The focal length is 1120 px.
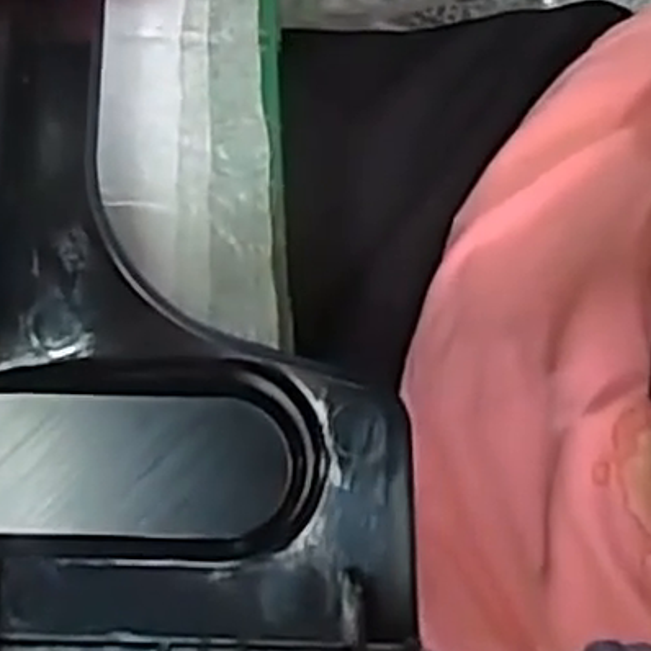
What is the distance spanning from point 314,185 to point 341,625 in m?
0.242

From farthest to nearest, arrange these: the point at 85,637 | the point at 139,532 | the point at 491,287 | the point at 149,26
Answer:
the point at 491,287
the point at 149,26
the point at 139,532
the point at 85,637

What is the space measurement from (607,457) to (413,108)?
0.542 feet

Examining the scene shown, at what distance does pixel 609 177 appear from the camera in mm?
364

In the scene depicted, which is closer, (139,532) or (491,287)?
(139,532)

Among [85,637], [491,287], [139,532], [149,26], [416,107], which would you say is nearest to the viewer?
[85,637]

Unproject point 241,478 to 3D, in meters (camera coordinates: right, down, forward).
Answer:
(-0.017, 0.030, 0.228)

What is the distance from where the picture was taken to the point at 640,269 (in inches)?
13.58

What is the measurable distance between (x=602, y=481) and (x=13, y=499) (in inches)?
6.90

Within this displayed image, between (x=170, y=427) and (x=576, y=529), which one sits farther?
(x=576, y=529)

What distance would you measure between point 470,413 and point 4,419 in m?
0.180

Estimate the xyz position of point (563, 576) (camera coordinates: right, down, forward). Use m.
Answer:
(0.067, 0.071, 0.343)

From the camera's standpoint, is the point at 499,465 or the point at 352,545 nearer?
the point at 352,545

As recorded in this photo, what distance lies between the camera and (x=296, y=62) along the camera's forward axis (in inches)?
17.44

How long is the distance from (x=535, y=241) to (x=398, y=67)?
0.115 meters

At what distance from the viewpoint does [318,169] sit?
42.5cm

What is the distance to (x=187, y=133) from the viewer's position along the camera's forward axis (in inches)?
9.84

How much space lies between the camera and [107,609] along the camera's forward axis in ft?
0.673

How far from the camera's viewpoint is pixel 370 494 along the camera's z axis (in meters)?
0.210

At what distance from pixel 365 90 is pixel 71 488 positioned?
25.6 centimetres

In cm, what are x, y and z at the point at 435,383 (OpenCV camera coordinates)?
(3.7, 1.9, 39.0)

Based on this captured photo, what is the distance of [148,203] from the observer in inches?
9.65

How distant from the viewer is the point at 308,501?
21.1cm
